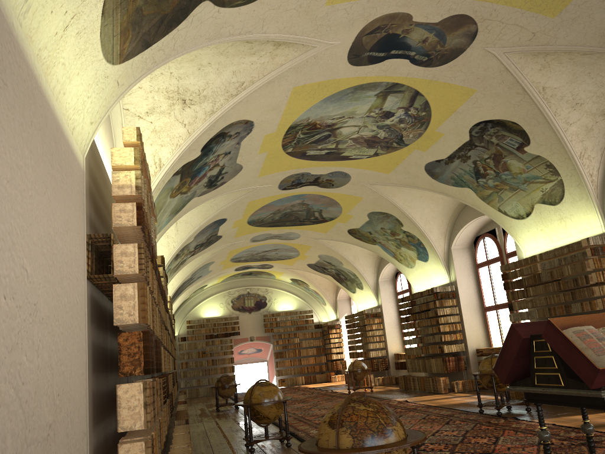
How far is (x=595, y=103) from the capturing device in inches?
457

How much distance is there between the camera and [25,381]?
319cm

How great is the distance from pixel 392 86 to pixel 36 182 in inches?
370

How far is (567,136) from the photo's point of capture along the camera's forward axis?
39.7 feet

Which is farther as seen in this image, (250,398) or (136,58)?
(250,398)

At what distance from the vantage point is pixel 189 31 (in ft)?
22.0

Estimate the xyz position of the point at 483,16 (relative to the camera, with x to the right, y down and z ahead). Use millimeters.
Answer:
(3259, -3968, 9426)

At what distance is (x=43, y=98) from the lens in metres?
4.01

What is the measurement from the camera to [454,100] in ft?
40.0

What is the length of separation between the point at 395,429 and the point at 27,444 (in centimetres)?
318

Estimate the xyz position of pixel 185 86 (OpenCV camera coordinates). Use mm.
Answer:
(-2090, -2688, 9337)

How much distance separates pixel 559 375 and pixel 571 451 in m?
2.93

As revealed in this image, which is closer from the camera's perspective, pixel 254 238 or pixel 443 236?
pixel 443 236

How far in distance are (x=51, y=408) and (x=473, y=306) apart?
1799cm

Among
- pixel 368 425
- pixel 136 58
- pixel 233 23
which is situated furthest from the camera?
pixel 233 23

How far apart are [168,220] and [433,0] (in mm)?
8062

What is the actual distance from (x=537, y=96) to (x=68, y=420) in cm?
1096

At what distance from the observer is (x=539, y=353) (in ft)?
20.2

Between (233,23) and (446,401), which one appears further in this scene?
(446,401)

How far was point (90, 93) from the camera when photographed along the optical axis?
5.29m

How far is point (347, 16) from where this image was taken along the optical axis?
8.82m

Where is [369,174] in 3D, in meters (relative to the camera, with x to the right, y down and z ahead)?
(2.18, -2.04, 16.99)

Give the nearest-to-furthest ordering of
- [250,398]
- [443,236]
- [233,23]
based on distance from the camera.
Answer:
1. [233,23]
2. [250,398]
3. [443,236]
